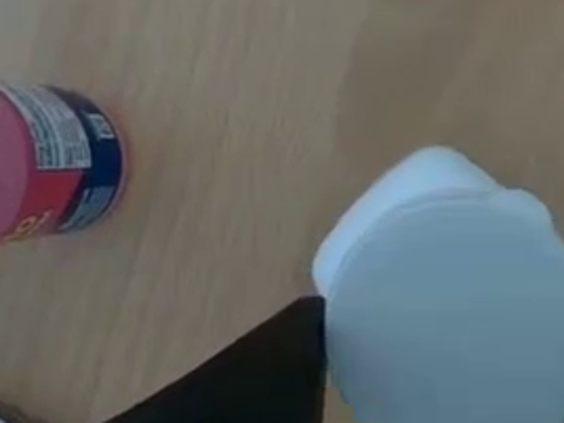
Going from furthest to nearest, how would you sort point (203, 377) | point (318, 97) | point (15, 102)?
1. point (318, 97)
2. point (15, 102)
3. point (203, 377)

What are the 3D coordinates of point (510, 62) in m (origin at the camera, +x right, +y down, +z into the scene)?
(0.057, -0.038, 0.164)

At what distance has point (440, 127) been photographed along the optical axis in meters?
0.169

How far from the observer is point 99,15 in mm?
190

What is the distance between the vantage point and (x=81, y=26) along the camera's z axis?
191 millimetres

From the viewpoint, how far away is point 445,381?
0.092m

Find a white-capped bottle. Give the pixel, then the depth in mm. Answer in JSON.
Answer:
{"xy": [459, 327], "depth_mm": 91}

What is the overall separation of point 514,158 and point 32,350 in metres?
0.141

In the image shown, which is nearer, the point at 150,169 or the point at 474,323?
the point at 474,323

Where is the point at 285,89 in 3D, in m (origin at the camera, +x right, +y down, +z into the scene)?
(0.002, -0.031, 0.179)

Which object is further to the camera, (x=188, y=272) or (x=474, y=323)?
(x=188, y=272)

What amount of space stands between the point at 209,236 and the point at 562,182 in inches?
3.68

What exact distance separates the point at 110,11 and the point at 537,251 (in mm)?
140

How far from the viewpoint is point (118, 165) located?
18.5 centimetres

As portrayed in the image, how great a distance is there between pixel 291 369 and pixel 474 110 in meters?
0.106

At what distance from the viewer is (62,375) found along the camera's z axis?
0.659 ft

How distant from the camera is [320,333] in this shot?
9.8cm

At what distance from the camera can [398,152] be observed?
17.3cm
